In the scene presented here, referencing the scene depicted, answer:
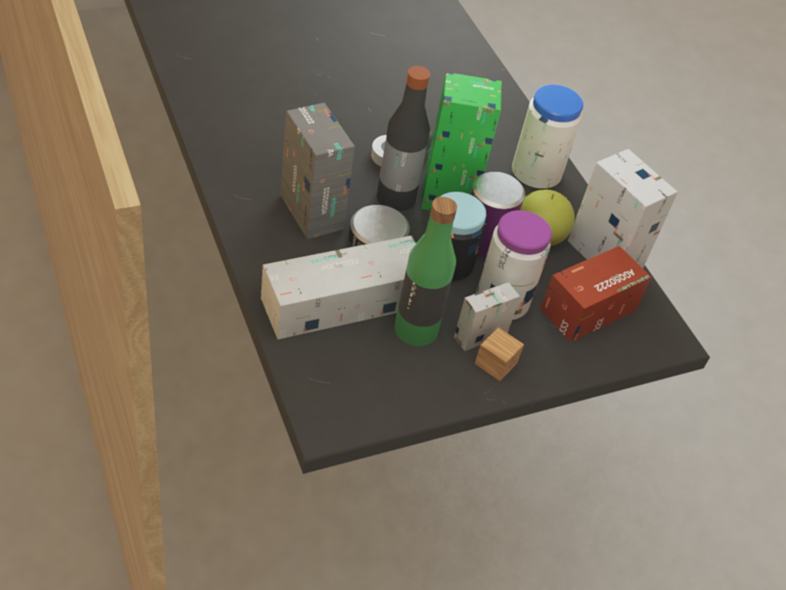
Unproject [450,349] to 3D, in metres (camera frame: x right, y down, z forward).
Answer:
(0.078, 0.072, 1.397)

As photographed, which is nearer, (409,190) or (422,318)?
(422,318)

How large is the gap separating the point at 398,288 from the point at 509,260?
5.94 inches

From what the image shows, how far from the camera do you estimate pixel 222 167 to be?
1.572 meters

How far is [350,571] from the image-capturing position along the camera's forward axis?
186.5cm

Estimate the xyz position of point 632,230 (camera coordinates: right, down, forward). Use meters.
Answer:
(0.330, -0.089, 1.439)

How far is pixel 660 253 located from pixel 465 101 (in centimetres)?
123.4

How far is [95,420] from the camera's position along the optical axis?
5.891ft

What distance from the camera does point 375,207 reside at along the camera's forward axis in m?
1.508

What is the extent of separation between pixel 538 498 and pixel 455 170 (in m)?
0.789

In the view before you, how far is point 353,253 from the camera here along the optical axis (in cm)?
139.6

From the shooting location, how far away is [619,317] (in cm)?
147.1

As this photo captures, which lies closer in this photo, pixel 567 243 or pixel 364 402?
pixel 364 402

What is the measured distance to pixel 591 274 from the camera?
142.3 centimetres

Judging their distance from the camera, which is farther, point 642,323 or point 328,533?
point 328,533

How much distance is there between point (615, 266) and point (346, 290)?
0.379 metres

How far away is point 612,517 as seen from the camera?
201.0 centimetres
